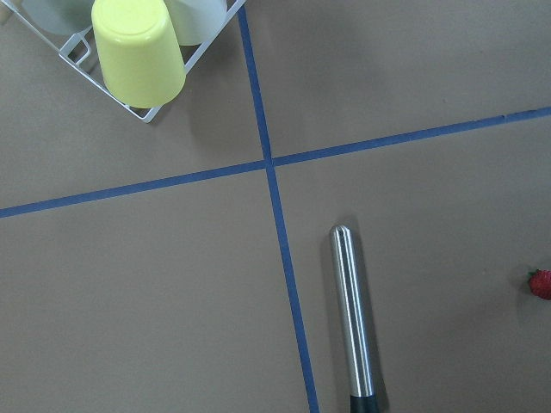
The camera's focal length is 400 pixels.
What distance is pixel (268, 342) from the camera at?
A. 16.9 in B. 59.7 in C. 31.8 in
A

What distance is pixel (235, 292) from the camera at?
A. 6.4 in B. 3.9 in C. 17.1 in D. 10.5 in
C

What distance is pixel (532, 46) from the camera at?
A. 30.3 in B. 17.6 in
B

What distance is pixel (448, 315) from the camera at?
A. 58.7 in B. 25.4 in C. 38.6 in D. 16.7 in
D

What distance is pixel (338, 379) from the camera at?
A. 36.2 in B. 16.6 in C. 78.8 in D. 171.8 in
B

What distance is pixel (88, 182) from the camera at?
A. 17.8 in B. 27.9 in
A

